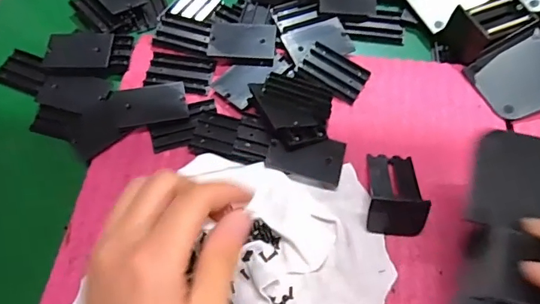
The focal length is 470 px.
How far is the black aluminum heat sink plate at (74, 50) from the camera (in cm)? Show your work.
Endpoints: (47, 50), (111, 50)
True span ≈ 5.5 cm
Span in pixels = 111 − 47 = 64 px
Distance = focal length × true span ÷ span in pixels = 470 × 5.5 ÷ 64 = 40.4 cm
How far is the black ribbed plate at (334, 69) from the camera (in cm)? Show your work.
Endpoints: (304, 55), (362, 90)
True span ≈ 5.5 cm
Span in pixels = √((362 − 304)² + (90 − 55)²) = 68 px
Distance = focal length × true span ÷ span in pixels = 470 × 5.5 ÷ 68 = 38.0 cm
